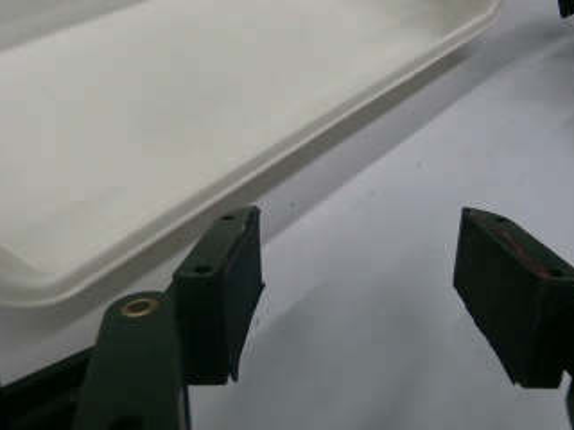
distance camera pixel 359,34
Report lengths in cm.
21.4 cm from the camera.

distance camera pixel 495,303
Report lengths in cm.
7.6 cm from the camera.

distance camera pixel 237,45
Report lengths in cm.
21.2 cm from the camera.

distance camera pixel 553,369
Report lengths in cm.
6.5 cm from the camera.

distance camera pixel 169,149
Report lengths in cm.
16.5 cm from the camera.

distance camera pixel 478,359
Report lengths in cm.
10.6 cm from the camera.

